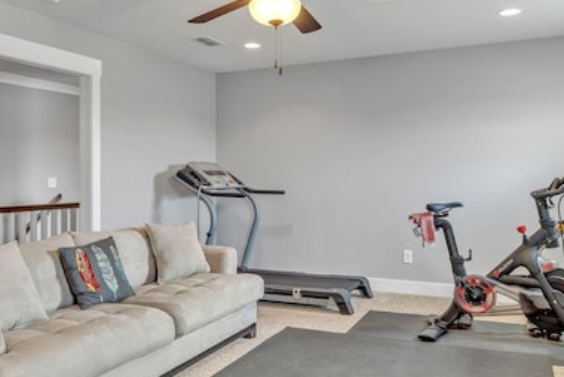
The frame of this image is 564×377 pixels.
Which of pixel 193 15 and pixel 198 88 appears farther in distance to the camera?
pixel 198 88

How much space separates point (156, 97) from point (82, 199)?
4.48 feet

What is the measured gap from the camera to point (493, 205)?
5.07m

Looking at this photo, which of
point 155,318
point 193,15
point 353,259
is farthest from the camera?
point 353,259

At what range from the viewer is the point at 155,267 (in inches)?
153

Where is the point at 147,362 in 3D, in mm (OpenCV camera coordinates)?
(-718, 932, 2855)

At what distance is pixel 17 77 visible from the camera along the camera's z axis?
6.49 metres

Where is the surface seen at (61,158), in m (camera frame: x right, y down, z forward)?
(-2.95, -0.41, 7.12)

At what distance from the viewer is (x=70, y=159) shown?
7196mm

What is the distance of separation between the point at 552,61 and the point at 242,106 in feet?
10.9

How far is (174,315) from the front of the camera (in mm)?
3048

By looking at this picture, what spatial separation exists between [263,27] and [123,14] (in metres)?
1.14

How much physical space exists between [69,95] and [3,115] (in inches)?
37.0

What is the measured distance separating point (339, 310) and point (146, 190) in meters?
2.22

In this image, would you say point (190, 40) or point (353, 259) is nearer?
point (190, 40)

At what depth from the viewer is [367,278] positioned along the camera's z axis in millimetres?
5586

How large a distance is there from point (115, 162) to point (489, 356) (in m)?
3.49

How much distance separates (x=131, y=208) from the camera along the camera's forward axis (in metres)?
5.08

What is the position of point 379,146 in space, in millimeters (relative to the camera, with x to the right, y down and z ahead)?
(1031, -449, 5570)

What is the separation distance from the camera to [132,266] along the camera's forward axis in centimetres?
369

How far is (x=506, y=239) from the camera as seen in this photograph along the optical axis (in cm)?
503

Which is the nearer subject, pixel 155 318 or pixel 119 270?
pixel 155 318

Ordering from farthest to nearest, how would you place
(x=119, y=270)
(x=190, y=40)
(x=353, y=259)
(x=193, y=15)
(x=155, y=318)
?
(x=353, y=259) → (x=190, y=40) → (x=193, y=15) → (x=119, y=270) → (x=155, y=318)
